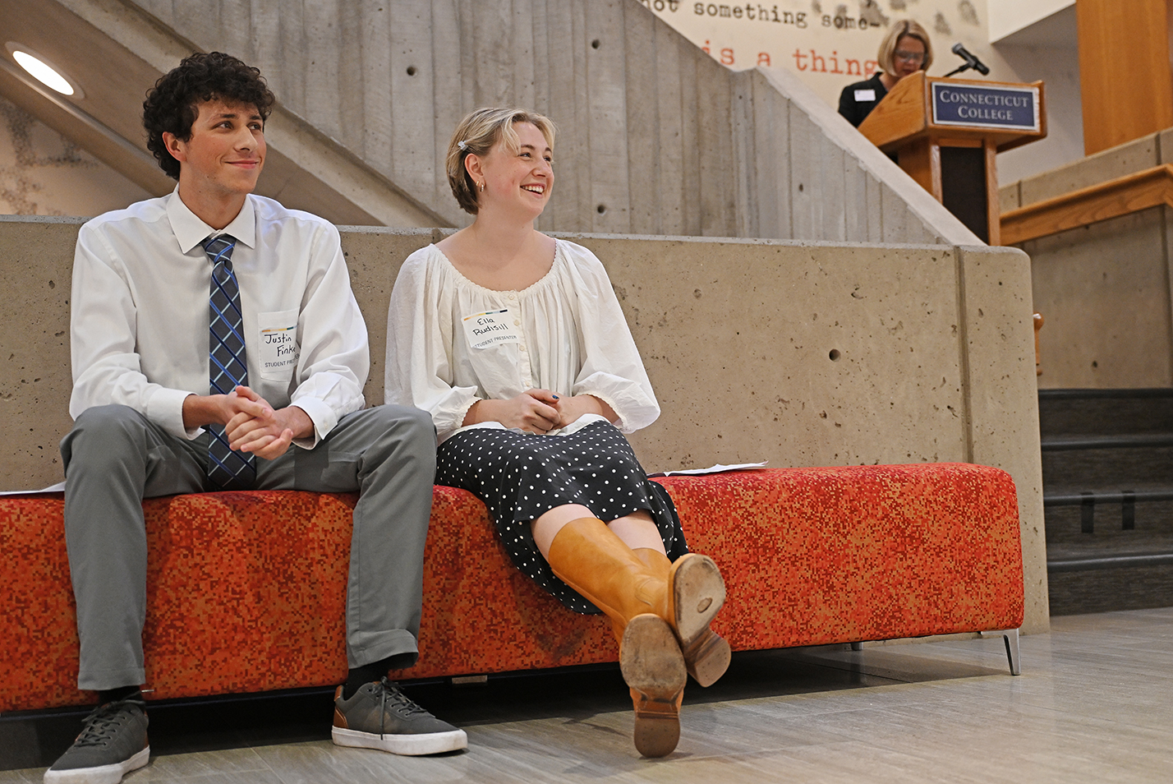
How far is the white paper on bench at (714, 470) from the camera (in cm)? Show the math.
Edges: (647, 476), (767, 463)
Actual size across the line of sight: about 26.0 cm
Size in pixels = sqrt((767 - 647)^2 + (476 - 463)^2) = 121 px
Focal length: about 1130 px
Distance = focal length * actual size / size in pixels = 1130 * 26.0 / 121 = 242.8 cm
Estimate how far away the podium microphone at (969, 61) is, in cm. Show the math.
Edges: (944, 74), (988, 74)
Actual size across the line of sight: about 19.1 cm
Size in pixels = 988 - 944 = 44 px
Distance = focal length * actual size / size in pixels = 1130 * 19.1 / 44 = 490.5 cm
